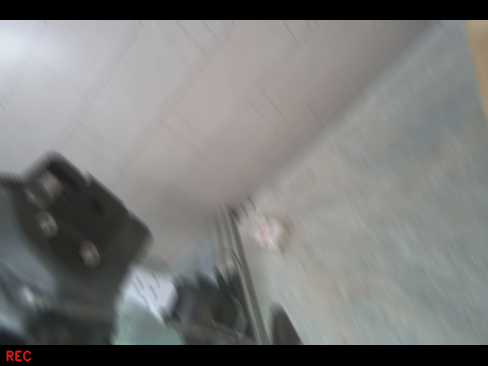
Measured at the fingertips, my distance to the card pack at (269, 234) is forty-four centimetres.
